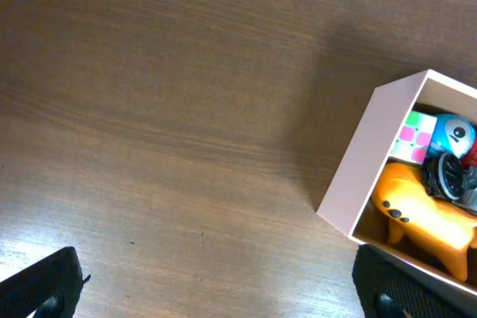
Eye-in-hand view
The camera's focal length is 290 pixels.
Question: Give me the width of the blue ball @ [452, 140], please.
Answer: approx. 0.045 meters

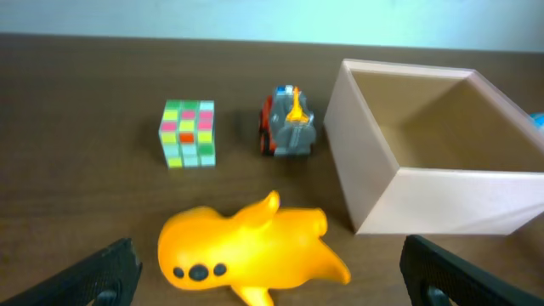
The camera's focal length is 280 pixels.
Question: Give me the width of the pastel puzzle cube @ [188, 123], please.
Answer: approx. 0.054 meters

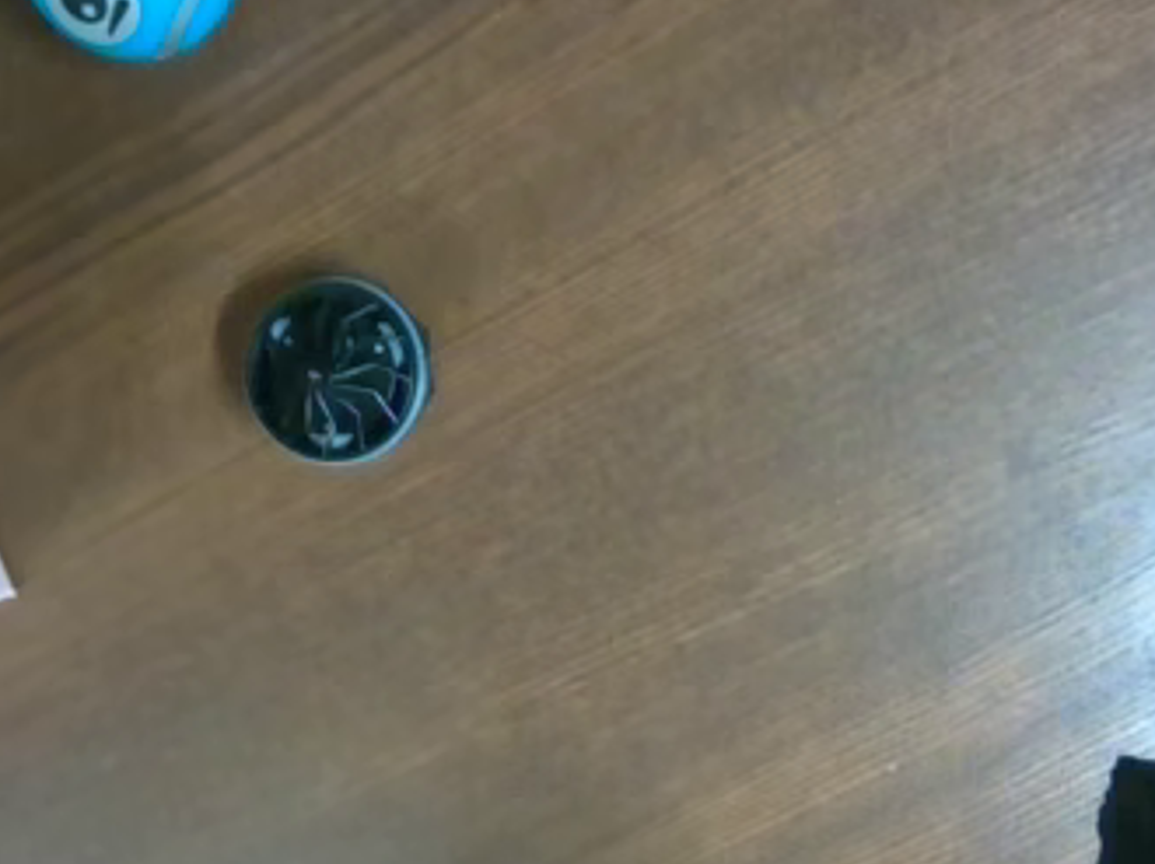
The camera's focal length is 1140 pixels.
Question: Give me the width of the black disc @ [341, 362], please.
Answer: approx. 0.051 meters

